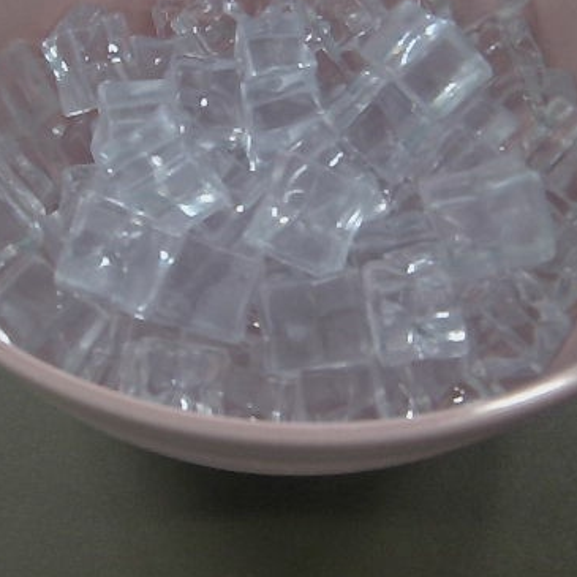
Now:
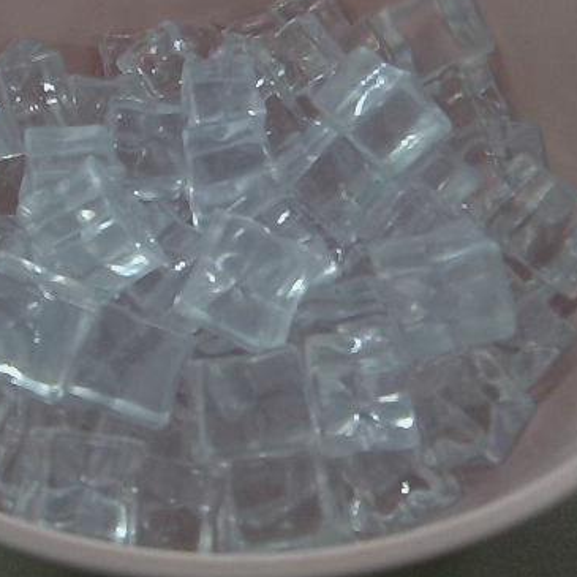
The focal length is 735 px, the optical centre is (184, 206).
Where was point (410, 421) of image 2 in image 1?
[461, 334]
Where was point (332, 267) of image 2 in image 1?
[383, 205]
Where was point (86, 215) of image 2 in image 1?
[155, 161]
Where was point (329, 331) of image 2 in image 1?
[384, 257]
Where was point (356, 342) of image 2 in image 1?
[410, 266]
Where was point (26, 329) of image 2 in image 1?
[115, 258]
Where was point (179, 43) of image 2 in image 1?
[230, 4]
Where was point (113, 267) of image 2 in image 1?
[182, 207]
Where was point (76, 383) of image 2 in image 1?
[160, 304]
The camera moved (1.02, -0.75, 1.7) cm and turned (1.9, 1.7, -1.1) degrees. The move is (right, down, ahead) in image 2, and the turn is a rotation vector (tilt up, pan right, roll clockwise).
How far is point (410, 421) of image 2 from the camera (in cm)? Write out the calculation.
Same point in image 1: (461, 334)
Lens distortion: small
Without the rotation = (461, 334) rotated by (-1.9, -1.7, 1.1) degrees = (435, 363)
Parallax in y = 363 - 421 = -58 px
Pixels from centre = 363 - 206 = 157 px
Depth = (focal length * move down - pixels from centre * move ahead) / parallax = (735 * (-0.75) - 157 * 1.7) / (-58) = (-551.25 - 266.9) / (-58) = -818.15 / (-58) = 14.1 cm
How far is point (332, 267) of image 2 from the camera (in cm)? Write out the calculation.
Same point in image 1: (383, 205)
Lens distortion: small
Without the rotation = (383, 205) rotated by (-1.9, -1.7, 1.1) degrees = (360, 233)
Parallax in y = 233 - 267 = -34 px
Pixels from centre = 233 - 206 = 27 px
Depth = (focal length * move down - pixels from centre * move ahead) / parallax = (735 * (-0.75) - 27 * 1.7) / (-34) = (-551.25 - 45.9) / (-34) = -597.15 / (-34) = 17.6 cm
